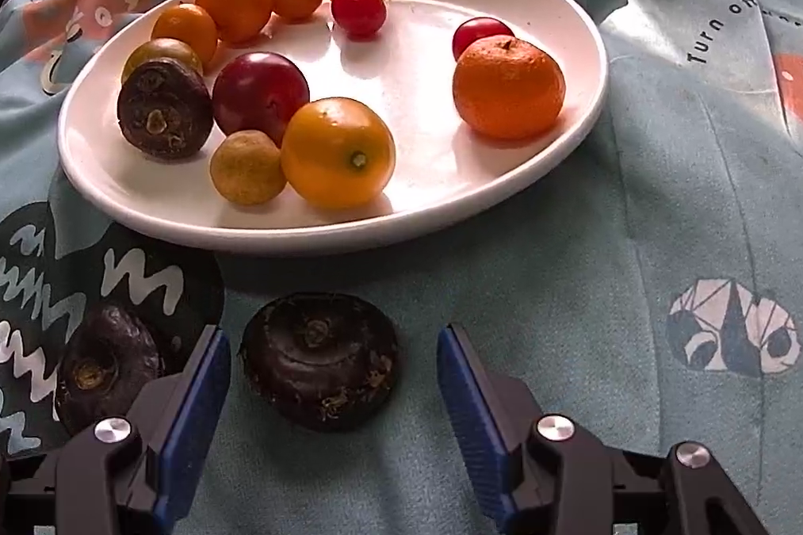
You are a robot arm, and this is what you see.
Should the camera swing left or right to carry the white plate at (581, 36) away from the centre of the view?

Left

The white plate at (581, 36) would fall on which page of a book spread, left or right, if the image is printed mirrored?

Left

